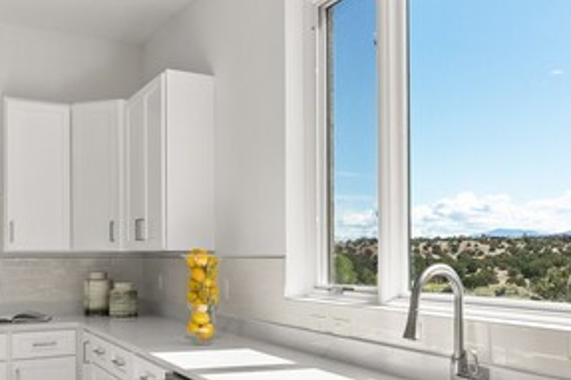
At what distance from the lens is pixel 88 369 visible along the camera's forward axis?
12.3ft

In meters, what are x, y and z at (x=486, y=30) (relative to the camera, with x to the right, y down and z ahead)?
(0.68, -0.53, 2.22)

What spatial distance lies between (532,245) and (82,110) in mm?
3194

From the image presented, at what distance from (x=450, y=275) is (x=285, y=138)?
135cm

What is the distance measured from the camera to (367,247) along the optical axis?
270cm

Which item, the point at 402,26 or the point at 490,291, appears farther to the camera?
the point at 402,26

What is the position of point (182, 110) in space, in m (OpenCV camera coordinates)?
(-0.58, -0.44, 3.62)

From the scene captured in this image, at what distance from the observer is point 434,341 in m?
2.07

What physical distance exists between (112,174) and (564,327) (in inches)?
124

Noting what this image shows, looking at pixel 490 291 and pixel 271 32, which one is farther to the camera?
pixel 271 32

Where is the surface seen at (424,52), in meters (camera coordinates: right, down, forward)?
(0.53, -0.52, 2.48)

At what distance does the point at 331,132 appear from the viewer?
3.01 metres

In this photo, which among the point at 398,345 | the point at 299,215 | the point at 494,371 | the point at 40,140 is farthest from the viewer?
the point at 40,140

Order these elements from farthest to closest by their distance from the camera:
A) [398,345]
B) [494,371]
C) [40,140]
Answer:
[40,140]
[398,345]
[494,371]

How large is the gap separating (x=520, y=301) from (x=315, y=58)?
1577 mm

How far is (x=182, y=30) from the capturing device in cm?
423

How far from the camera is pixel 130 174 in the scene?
13.1 ft

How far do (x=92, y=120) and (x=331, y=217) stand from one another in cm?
204

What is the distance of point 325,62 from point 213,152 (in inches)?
37.5

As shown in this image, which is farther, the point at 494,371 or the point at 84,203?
the point at 84,203

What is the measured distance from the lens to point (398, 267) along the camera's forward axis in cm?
248

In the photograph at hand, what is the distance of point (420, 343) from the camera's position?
212cm

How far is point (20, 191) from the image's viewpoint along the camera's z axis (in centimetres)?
416
